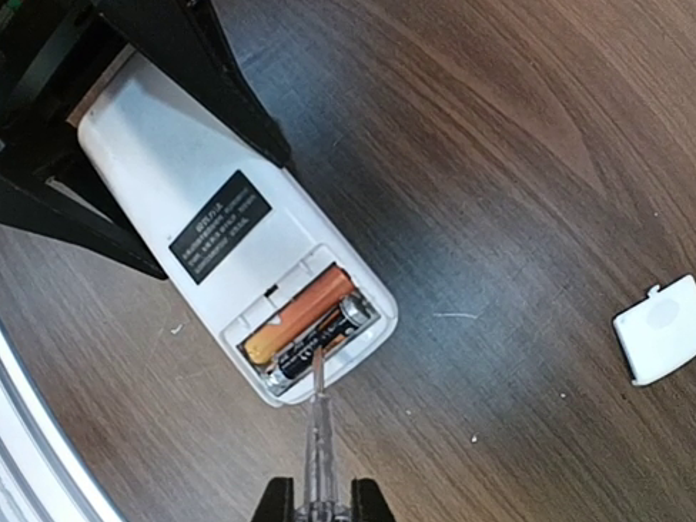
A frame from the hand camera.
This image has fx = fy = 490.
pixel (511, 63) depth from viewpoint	8.1in
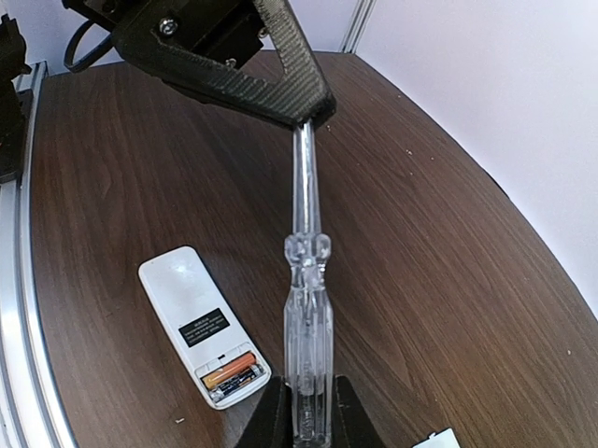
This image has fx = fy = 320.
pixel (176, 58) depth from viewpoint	3.5in
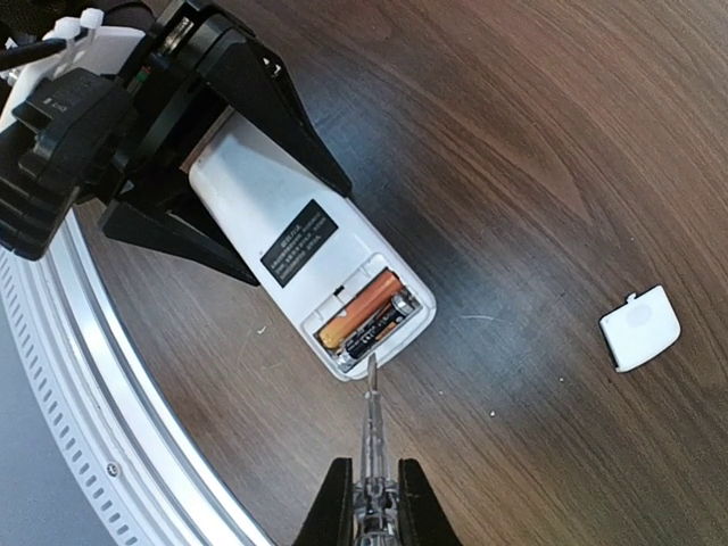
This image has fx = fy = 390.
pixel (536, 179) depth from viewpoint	8.1in
